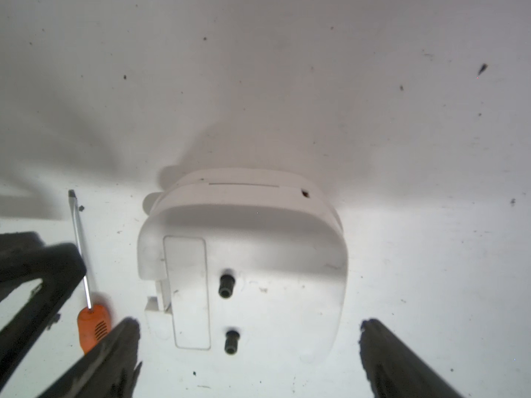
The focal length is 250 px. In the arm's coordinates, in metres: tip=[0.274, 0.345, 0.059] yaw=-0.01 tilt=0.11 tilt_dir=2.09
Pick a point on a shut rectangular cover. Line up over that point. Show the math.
Shut rectangular cover: at (187, 292)
Going straight down, the gripper lands at: (248, 301)
Gap right in the image: about -0.027 m
Gap up in the image: about 0.003 m
Image right, in the arm's axes = (cos(yaw), sin(yaw)) = (cos(-0.01), sin(-0.01)) = (1.000, -0.010)
Image up, in the arm's axes = (-sin(yaw), cos(yaw)) = (0.010, 1.000)
Move = gap right * image right + gap up * image up = -0.027 * (1.000, -0.010) + 0.003 * (0.010, 1.000) = (-0.027, 0.003) m
Goal = tip + move = (0.274, 0.345) + (-0.027, 0.003) = (0.247, 0.348) m
Distance to move = sqrt((-0.027)^2 + 0.003^2) = 0.027 m
Lined up to begin with (within 0.02 m)? 0.027 >= 0.02, so no
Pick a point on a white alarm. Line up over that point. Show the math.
White alarm: at (242, 247)
Going straight down, the gripper lands at: (248, 301)
Gap right in the image: about -0.003 m
Gap up in the image: about 0.026 m
Image right, in the arm's axes = (cos(yaw), sin(yaw)) = (cos(-0.01), sin(-0.01)) = (1.000, -0.010)
Image up, in the arm's axes = (-sin(yaw), cos(yaw)) = (0.010, 1.000)
Move = gap right * image right + gap up * image up = -0.003 * (1.000, -0.010) + 0.026 * (0.010, 1.000) = (-0.003, 0.026) m
Goal = tip + move = (0.274, 0.345) + (-0.003, 0.026) = (0.271, 0.371) m
Distance to move = sqrt((-0.003)^2 + 0.026^2) = 0.026 m
Lined up to begin with (within 0.02 m)? 0.026 >= 0.02, so no
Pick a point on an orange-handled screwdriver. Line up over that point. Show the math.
Orange-handled screwdriver: at (93, 328)
Going straight down, the gripper lands at: (248, 301)
Gap right in the image: about -0.099 m
Gap up in the image: about -0.051 m
Image right, in the arm's axes = (cos(yaw), sin(yaw)) = (cos(-0.01), sin(-0.01)) = (1.000, -0.010)
Image up, in the arm's axes = (-sin(yaw), cos(yaw)) = (0.010, 1.000)
Move = gap right * image right + gap up * image up = -0.099 * (1.000, -0.010) + (-0.051) * (0.010, 1.000) = (-0.100, -0.050) m
Goal = tip + move = (0.274, 0.345) + (-0.100, -0.050) = (0.174, 0.295) m
Distance to move = sqrt((-0.100)^2 + (-0.050)^2) = 0.112 m
Lined up to begin with (within 0.02 m)? 0.112 >= 0.02, so no
